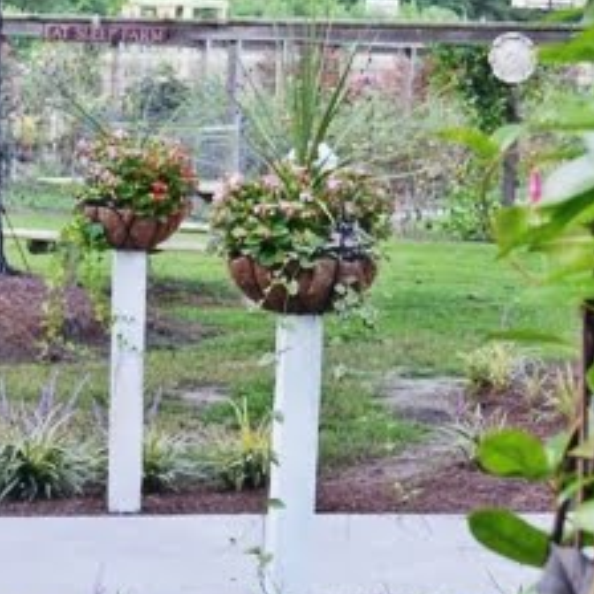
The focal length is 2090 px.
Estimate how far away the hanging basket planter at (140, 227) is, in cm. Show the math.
Edges: (83, 215), (183, 221)
True size: about 31.7 cm
Apparent size = sqrt((183 - 83)^2 + (221 - 215)^2) = 100 px
Distance = focal length * true size / apparent size = 2090 * 31.7 / 100 = 662.5 cm
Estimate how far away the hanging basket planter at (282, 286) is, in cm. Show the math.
Edges: (228, 272), (339, 273)
True size: about 27.6 cm
Apparent size = sqrt((339 - 228)^2 + (273 - 272)^2) = 111 px
Distance = focal length * true size / apparent size = 2090 * 27.6 / 111 = 519.7 cm
